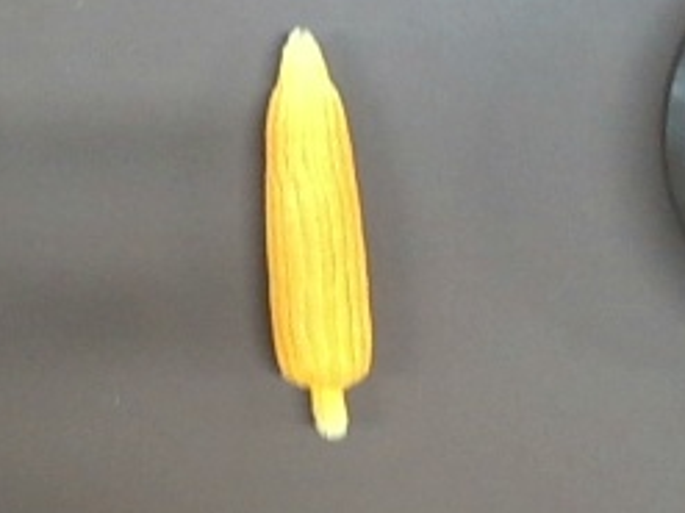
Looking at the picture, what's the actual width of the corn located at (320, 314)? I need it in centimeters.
Something like 4.7 cm.

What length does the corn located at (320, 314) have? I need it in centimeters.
Around 21.4 cm, longest side.

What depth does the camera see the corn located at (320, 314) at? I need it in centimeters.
Roughly 53.1 cm.

